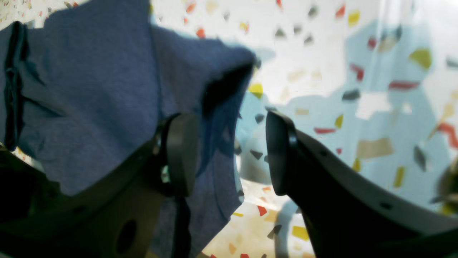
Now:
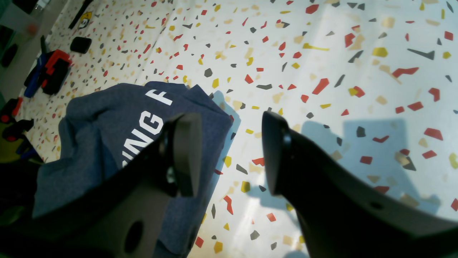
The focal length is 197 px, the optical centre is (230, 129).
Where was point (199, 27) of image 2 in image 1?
out of view
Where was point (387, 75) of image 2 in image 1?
out of view
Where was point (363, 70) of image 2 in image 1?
out of view
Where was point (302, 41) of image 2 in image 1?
out of view
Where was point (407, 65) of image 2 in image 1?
out of view
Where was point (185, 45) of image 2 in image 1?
out of view
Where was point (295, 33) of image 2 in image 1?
out of view
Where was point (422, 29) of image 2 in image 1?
out of view
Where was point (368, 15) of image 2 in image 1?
out of view
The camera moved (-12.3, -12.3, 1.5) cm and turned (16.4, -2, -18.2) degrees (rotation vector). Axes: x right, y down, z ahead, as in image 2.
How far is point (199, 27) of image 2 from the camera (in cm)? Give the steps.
Same point in image 1: out of view, so can't triangulate
Depth ≈ 31.2 cm
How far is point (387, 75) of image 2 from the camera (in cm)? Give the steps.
Same point in image 1: out of view, so can't triangulate
Depth ≈ 19.9 cm
